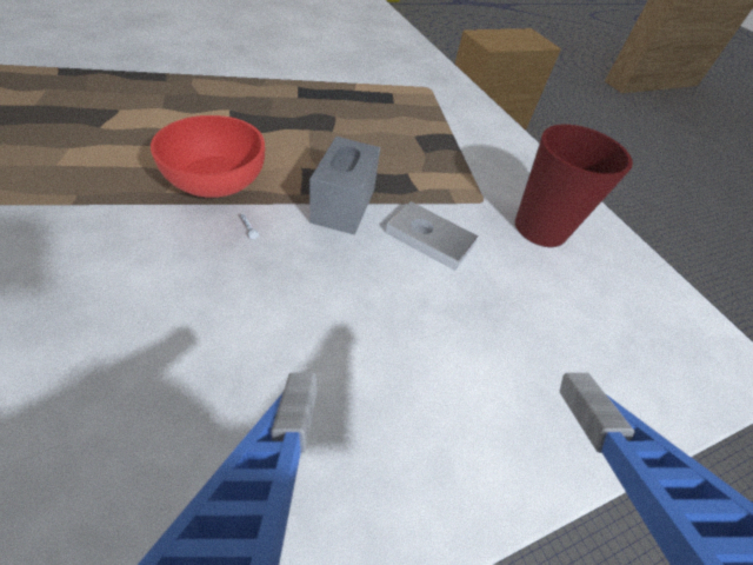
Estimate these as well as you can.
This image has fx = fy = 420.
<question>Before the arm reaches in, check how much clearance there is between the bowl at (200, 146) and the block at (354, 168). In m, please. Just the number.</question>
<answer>0.05</answer>
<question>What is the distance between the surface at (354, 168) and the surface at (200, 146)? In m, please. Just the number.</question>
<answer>0.14</answer>
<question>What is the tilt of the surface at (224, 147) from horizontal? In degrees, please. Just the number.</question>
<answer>50</answer>
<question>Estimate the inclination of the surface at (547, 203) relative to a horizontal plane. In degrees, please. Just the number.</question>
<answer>83</answer>
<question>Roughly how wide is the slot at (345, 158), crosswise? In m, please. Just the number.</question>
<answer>0.02</answer>
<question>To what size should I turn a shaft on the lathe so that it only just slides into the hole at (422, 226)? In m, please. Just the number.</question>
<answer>0.02</answer>
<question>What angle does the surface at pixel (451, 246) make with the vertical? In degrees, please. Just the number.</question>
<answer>90</answer>
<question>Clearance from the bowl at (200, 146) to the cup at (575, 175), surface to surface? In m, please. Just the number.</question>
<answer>0.21</answer>
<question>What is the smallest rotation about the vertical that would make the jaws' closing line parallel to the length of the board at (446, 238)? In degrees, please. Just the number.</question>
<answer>34</answer>
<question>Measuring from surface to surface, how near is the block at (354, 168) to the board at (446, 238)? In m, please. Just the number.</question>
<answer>0.02</answer>
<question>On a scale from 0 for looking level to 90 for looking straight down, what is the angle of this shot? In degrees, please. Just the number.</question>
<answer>50</answer>
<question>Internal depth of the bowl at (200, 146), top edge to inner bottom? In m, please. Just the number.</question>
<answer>0.03</answer>
